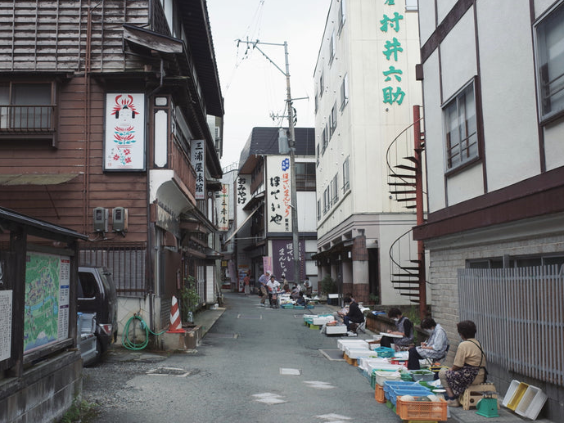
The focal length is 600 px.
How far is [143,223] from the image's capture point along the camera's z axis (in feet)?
48.7

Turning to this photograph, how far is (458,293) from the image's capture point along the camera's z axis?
1076 cm

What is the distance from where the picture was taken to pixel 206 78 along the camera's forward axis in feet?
79.4

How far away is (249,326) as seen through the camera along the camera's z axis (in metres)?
21.3

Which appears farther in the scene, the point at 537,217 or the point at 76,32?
the point at 76,32

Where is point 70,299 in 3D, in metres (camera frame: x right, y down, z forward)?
(-2.77, 1.16, 7.82)

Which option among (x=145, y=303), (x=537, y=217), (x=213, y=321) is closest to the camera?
(x=537, y=217)

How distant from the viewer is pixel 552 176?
295 inches

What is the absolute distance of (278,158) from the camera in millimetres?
47035

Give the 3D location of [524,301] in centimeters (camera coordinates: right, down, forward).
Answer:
(329, 122, 822)

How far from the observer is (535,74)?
313 inches

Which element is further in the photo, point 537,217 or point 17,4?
point 17,4

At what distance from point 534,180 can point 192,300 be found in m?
12.5

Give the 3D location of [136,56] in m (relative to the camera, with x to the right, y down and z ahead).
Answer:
(-3.65, -3.89, 14.94)

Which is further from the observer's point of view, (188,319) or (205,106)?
(205,106)

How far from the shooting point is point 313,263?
4568 cm

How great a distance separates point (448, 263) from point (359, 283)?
14045mm

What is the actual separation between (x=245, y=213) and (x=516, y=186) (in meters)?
52.8

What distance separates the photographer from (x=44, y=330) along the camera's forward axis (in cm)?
684

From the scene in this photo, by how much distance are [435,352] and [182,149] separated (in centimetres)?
1021

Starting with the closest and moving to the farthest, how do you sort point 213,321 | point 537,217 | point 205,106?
1. point 537,217
2. point 213,321
3. point 205,106

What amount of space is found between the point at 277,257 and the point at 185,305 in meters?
27.6

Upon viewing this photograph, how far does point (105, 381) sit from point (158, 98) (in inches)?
298
